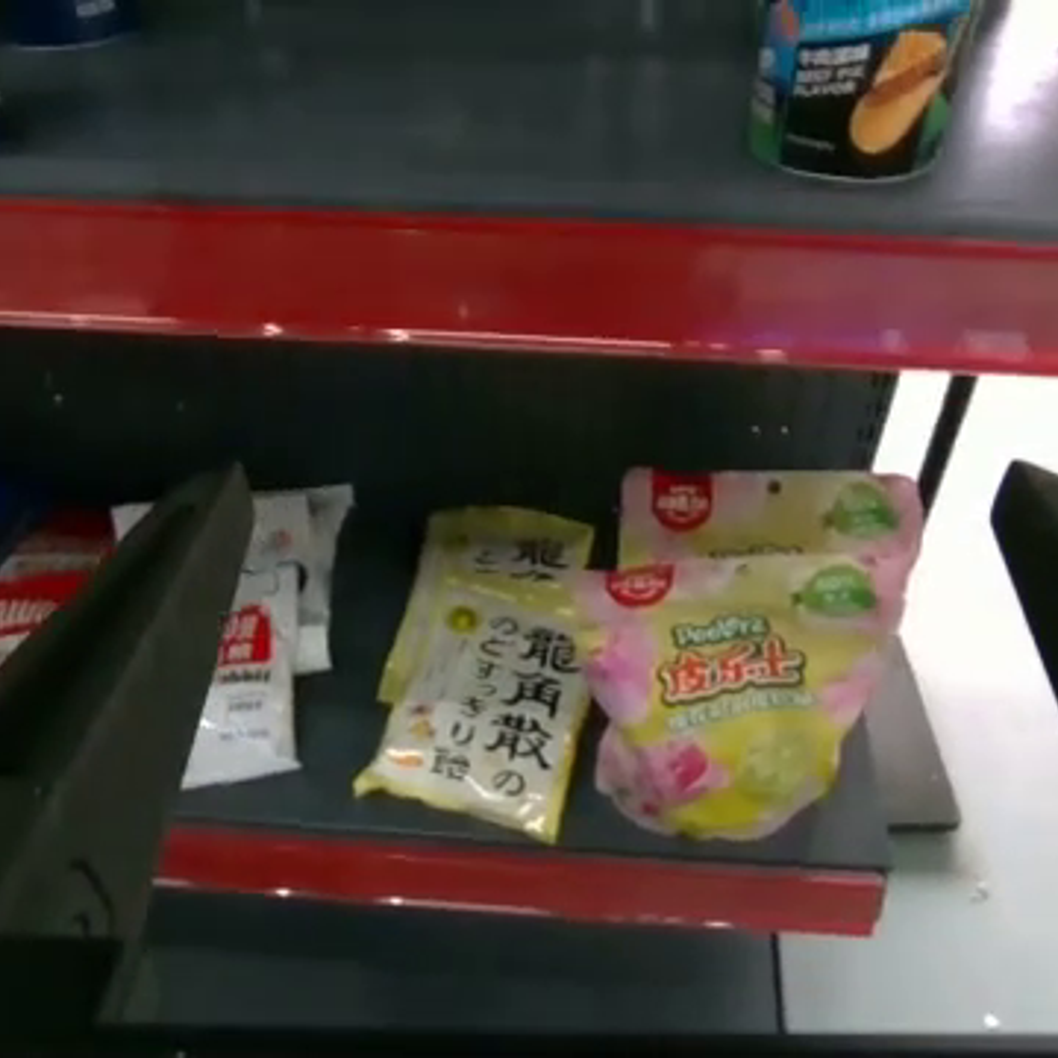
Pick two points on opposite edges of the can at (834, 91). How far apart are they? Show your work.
Real size: about 5.8 cm
Edges: (756, 91), (950, 91)
Size in pixels = 950 - 756 = 194 px
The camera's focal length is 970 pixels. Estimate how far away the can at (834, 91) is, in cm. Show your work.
Depth = focal length * real size / size in pixels = 970 * 5.8 / 194 = 29.0 cm
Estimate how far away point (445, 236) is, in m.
0.293
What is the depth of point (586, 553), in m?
0.754
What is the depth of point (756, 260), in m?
0.290
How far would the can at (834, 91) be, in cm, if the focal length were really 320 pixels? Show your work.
Depth = focal length * real size / size in pixels = 320 * 5.8 / 194 = 9.6 cm
